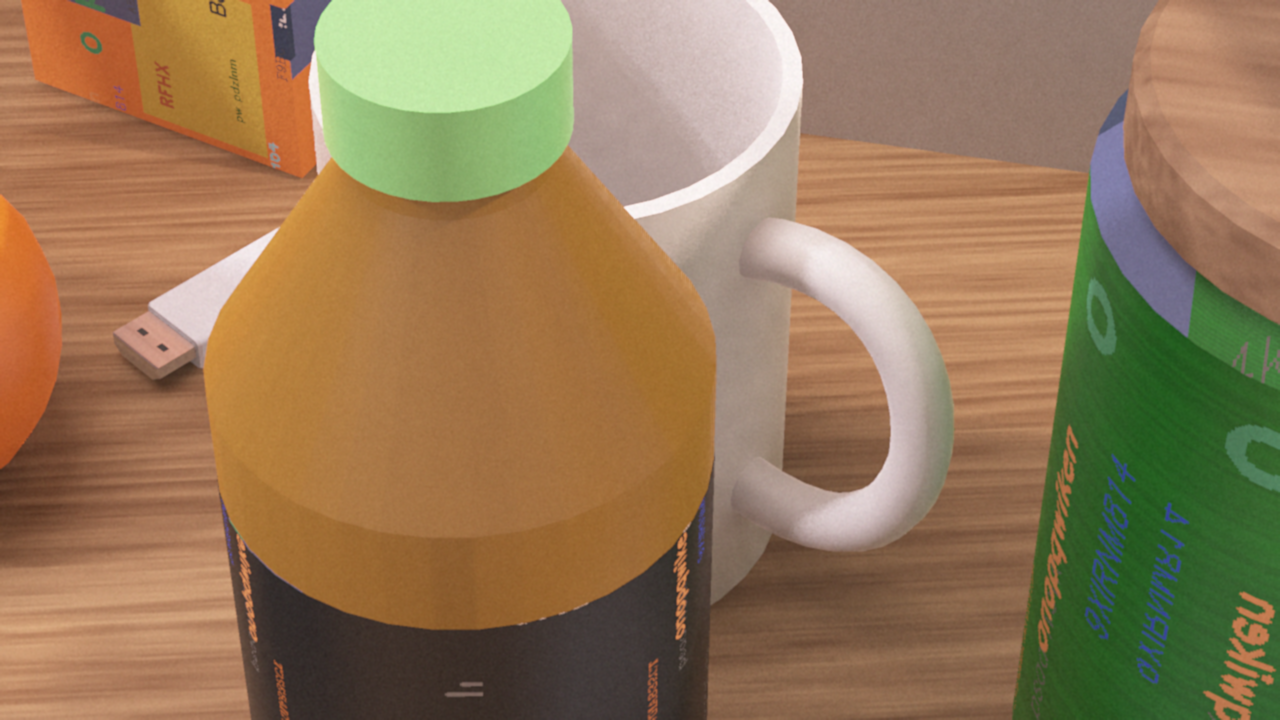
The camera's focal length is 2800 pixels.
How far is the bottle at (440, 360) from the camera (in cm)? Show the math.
True span ≈ 6.5 cm
Endpoints: (205, 360), (715, 360)
Span in the image = 715 - 205 = 510 px
Depth = focal length * true span / span in the image = 2800 * 6.5 / 510 = 35.7 cm
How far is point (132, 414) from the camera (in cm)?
51.8
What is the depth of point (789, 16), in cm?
56.1
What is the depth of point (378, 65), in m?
0.321
